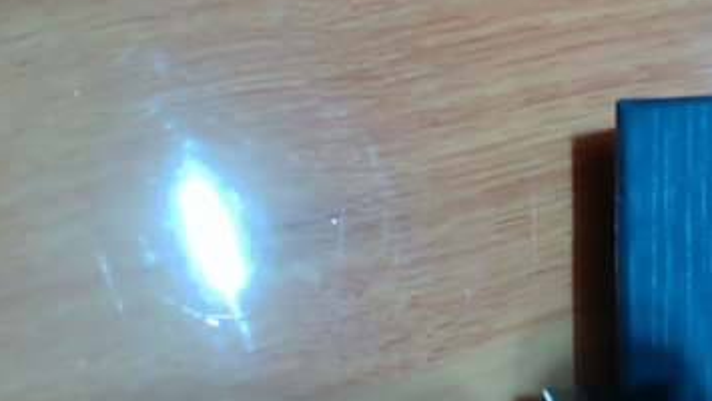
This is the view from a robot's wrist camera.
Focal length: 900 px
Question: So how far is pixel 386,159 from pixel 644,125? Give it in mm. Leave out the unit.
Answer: 70

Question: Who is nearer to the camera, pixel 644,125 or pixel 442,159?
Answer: pixel 644,125

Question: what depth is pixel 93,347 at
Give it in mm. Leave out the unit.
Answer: 211

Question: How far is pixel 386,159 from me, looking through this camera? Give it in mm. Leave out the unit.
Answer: 230

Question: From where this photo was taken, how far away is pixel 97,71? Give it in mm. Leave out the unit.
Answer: 220

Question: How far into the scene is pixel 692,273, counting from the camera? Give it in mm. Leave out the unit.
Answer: 176

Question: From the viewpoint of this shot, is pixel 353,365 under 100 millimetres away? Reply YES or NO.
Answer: NO

